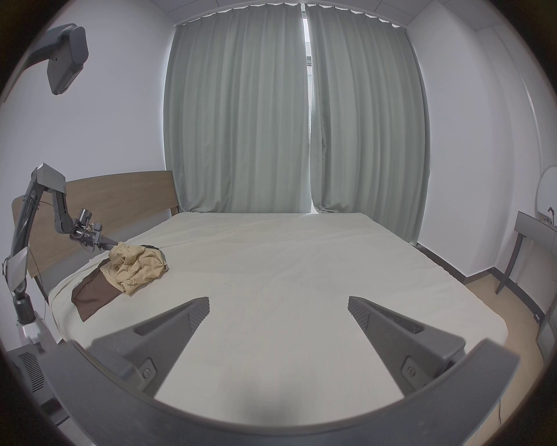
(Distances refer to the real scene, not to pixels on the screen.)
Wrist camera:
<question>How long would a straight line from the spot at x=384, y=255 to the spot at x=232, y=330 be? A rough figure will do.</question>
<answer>73 cm</answer>
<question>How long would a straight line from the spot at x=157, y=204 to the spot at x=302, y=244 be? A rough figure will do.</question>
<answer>136 cm</answer>
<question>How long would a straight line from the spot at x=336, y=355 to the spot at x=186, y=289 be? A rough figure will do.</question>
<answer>51 cm</answer>
